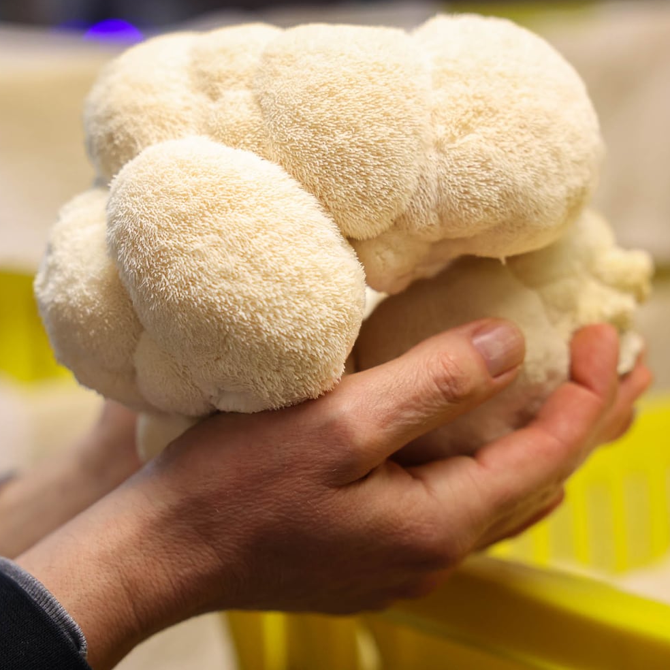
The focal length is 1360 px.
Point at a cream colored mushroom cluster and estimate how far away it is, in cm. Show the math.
Position in the image: (301, 203)
Edges: (39, 307), (580, 89)
Size in pixels = sqrt((580 - 39)^2 + (307 - 89)^2) = 583 px
True size: about 19.0 cm
Distance from the camera = focal length * true size / size in pixels = 1360 * 19.0 / 583 = 44.3 cm
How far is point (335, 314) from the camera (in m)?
0.422
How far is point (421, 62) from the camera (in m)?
0.453
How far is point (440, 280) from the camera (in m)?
0.492
